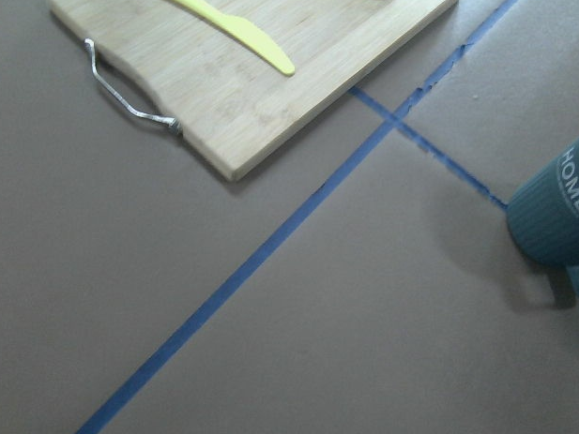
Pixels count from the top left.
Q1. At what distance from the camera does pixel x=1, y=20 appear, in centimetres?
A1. Roughly 39 cm.

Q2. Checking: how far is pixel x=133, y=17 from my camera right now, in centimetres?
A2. Roughly 37 cm.

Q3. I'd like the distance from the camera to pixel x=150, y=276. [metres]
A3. Roughly 0.29 m.

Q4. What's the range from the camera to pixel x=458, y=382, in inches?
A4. Roughly 11 in.

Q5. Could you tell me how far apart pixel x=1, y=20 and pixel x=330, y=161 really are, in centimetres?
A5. Roughly 32 cm.

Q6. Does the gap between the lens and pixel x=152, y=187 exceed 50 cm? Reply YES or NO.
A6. NO.

